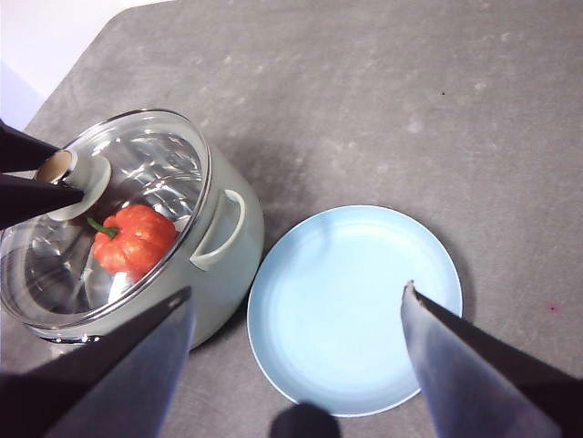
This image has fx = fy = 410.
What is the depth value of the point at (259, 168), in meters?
0.536
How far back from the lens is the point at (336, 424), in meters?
0.337
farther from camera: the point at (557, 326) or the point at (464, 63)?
point at (464, 63)
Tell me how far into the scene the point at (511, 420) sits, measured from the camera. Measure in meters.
0.077
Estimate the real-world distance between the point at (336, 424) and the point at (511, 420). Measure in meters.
0.291
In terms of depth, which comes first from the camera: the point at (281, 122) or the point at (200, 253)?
point at (200, 253)
